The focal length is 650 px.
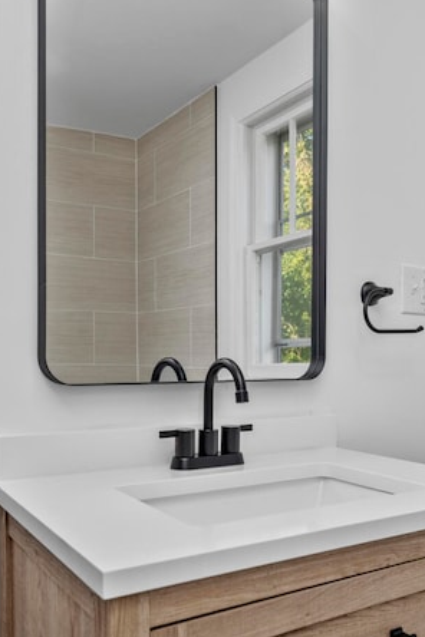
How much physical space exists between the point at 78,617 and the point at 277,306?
2.86 ft

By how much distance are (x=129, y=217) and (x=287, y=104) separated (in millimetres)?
494

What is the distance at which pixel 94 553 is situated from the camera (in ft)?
2.21

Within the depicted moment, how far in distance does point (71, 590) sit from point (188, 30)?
3.66 feet

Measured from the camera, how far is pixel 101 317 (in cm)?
121

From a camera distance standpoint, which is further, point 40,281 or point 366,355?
point 366,355

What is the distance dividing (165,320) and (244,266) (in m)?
0.23

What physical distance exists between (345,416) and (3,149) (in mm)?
934

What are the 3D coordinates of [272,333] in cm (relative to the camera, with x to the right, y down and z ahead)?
(13, 4, 143)

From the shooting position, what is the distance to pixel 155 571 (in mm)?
651

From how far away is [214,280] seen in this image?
1358 millimetres

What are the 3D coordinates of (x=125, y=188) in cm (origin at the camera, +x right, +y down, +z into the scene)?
(-16, -24, 126)

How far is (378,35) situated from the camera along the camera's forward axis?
1690 mm

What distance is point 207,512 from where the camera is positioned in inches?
45.6

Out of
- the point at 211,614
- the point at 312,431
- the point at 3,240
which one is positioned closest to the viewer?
the point at 211,614

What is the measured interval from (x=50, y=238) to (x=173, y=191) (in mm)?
275

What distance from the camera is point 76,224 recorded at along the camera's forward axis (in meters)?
1.21

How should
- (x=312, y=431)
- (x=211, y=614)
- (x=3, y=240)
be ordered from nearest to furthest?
(x=211, y=614), (x=3, y=240), (x=312, y=431)

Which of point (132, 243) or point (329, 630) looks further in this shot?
point (132, 243)

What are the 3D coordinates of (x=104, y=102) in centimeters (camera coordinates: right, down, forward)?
(-20, -39, 126)

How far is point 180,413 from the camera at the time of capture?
1.29 metres

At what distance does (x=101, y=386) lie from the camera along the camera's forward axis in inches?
47.6

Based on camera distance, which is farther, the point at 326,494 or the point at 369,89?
the point at 369,89
